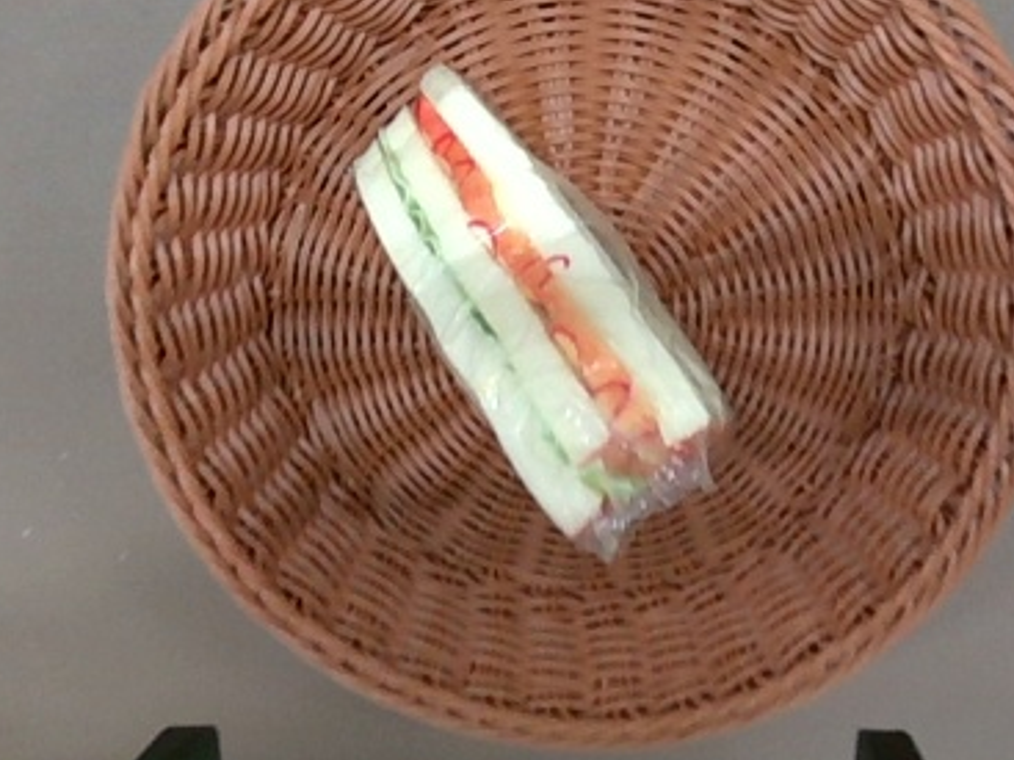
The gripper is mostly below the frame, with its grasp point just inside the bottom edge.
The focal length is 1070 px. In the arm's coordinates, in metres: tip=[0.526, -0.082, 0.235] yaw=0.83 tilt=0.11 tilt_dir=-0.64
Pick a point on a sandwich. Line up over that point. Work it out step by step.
Sandwich: pixel (534, 310)
Where the gripper would land: (569, 503)
Gap right in the image ≈ -0.009 m
Gap up in the image ≈ 0.042 m
Image right, in the arm's axes = (cos(yaw), sin(yaw)) = (cos(0.83), sin(0.83)) = (0.675, 0.738)
Image up, in the arm's axes = (-sin(yaw), cos(yaw)) = (-0.738, 0.675)
Move = gap right × image right + gap up × image up = -0.009 × (0.675, 0.738) + 0.042 × (-0.738, 0.675) = (-0.037, 0.022) m
Target = tip + move = (0.526, -0.082) + (-0.037, 0.022) = (0.489, -0.060) m
Length of the move = √((-0.037)² + 0.022²) = 0.043 m
Already lined up (within 0.02 m)? 0.043 ≥ 0.02, so no
